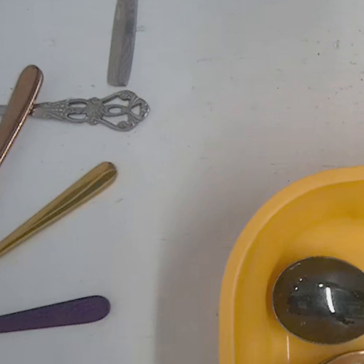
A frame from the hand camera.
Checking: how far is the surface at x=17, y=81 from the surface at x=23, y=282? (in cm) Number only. 10.2
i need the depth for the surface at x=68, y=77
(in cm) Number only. 29.7
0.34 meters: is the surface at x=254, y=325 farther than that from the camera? no
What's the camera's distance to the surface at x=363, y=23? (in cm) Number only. 25.3
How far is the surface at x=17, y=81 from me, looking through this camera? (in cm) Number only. 30.4
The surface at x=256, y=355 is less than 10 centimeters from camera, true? no
